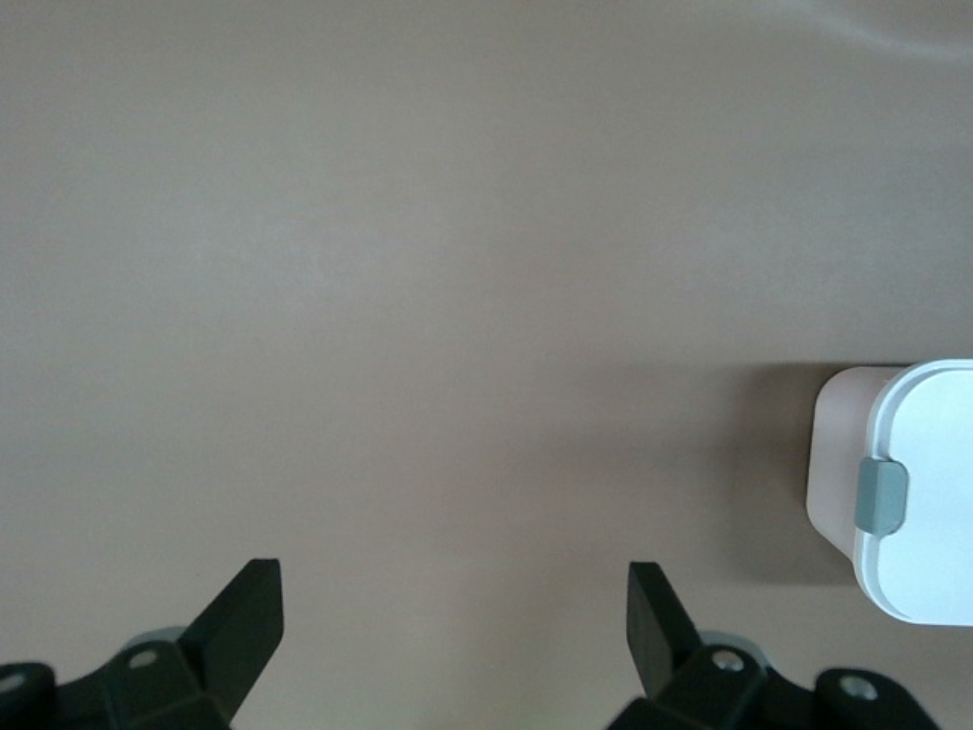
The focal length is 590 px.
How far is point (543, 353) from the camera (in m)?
0.639
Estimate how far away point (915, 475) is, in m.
0.507
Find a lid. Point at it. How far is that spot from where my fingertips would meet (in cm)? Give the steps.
Where the fingertips would meet: pixel (454, 594), depth ≈ 16.4 cm
Lid: pixel (914, 510), depth ≈ 51.2 cm
Forward = object depth - fingertip depth = 51.2 - 16.4 = 34.8 cm
Right of the fingertips ≈ 38.1 cm
Down from the fingertips ≈ 5.9 cm
Distance = √(forward² + right² + down²) = √(34.8² + 38.1² + 5.9²) = 51.9 cm
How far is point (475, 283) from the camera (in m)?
0.629
